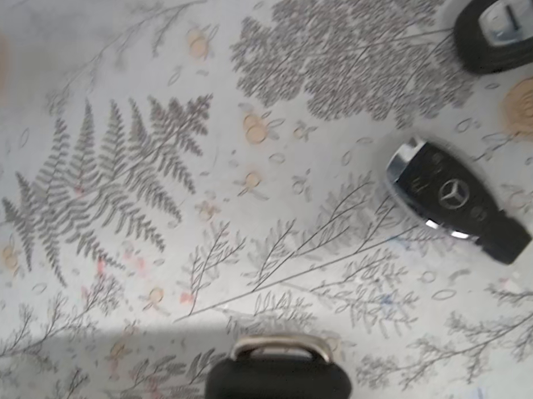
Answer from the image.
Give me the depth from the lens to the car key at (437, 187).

The camera is 18.6 centimetres from the car key at (437, 187).

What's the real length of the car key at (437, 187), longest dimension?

Maybe 7.4 centimetres.

